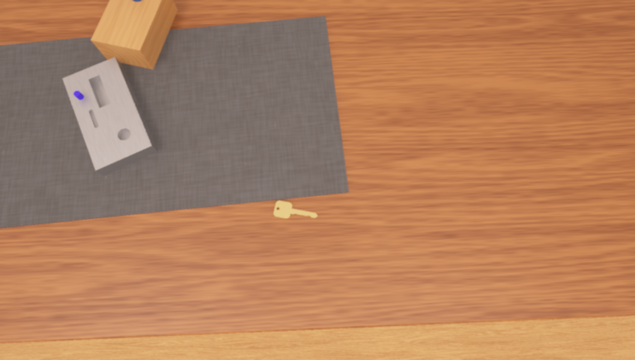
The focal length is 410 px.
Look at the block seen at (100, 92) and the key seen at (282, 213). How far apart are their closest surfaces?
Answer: 6.8 inches.
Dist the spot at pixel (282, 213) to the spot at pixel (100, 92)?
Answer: 11.8 inches.
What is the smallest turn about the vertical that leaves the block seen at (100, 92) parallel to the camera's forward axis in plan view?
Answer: 26°.
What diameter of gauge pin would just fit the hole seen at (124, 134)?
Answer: 0.7 inches.
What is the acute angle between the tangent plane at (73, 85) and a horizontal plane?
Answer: 0°.
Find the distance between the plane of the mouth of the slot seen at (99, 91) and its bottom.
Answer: 0.5 inches.
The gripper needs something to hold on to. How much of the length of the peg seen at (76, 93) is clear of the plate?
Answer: 0.4 inches.
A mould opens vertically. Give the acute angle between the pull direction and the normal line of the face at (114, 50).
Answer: 90°.
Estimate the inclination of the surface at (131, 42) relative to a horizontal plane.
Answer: 0°.
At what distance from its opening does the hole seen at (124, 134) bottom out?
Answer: 0.4 inches.
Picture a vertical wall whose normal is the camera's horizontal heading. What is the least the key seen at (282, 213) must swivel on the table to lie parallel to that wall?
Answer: 11°.
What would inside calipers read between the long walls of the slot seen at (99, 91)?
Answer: 0.6 inches.
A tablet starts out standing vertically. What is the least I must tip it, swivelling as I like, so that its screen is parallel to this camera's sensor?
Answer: 72°.
